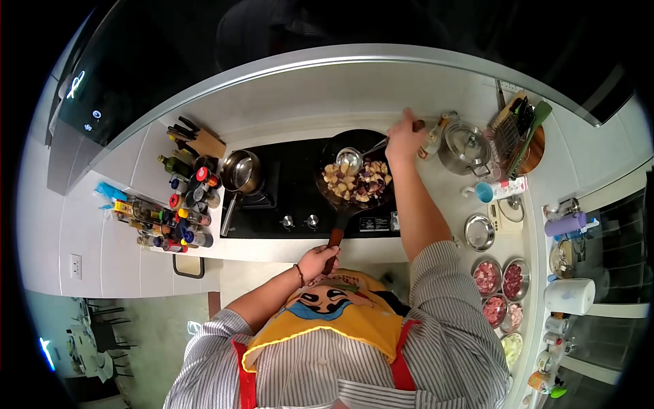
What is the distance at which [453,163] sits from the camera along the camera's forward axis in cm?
78.3

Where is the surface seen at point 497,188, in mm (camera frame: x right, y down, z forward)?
(667, -128, 701)

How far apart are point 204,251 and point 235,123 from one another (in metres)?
0.706

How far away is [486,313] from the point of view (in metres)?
0.643

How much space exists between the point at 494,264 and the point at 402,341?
0.730 metres

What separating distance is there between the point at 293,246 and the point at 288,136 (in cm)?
48.6

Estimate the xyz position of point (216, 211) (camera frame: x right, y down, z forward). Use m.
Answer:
(-0.578, -0.035, 0.869)

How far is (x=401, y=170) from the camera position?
428 mm

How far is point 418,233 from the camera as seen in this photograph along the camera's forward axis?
0.402 meters

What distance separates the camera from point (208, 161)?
0.891 metres

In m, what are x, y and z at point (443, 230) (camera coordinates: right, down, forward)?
(0.211, 0.022, 0.393)

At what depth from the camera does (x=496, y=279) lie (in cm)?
67.0

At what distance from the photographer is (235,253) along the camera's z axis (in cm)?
81.9

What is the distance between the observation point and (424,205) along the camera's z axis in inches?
15.94

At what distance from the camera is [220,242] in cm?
83.4
